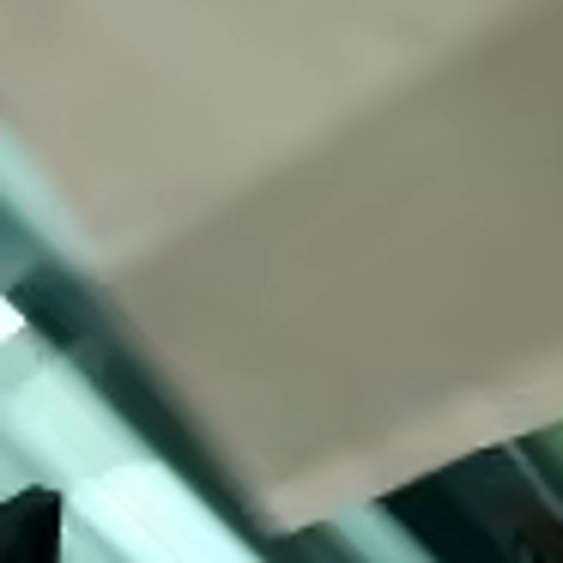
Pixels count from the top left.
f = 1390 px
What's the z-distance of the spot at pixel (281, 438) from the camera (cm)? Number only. 30.1
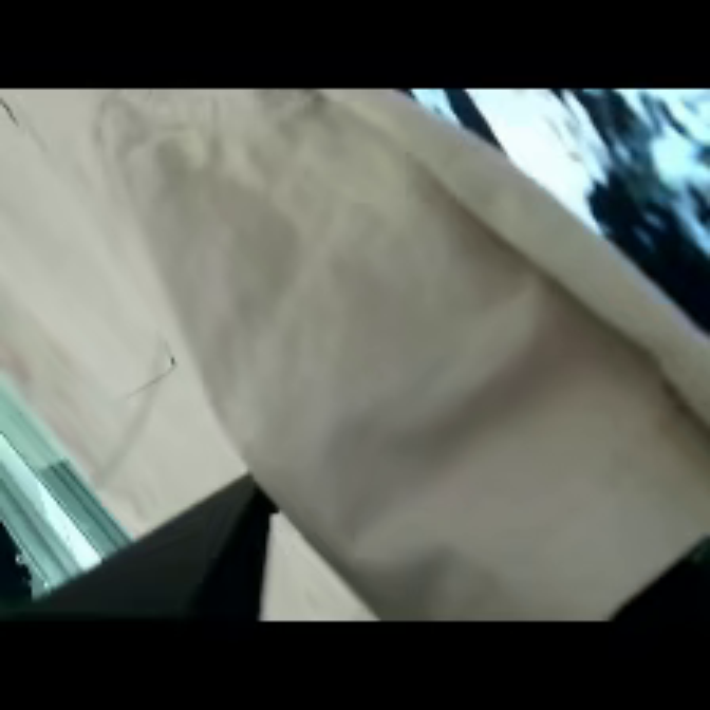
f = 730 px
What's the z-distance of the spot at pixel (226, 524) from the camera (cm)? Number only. 13.2
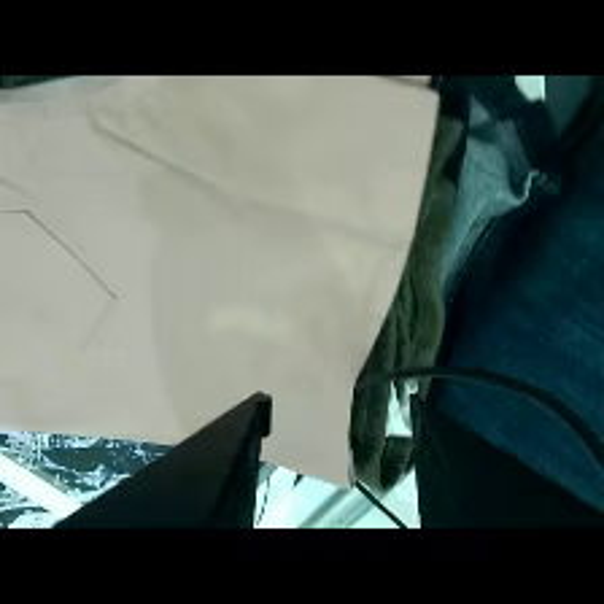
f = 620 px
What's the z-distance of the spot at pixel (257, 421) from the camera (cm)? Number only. 15.0
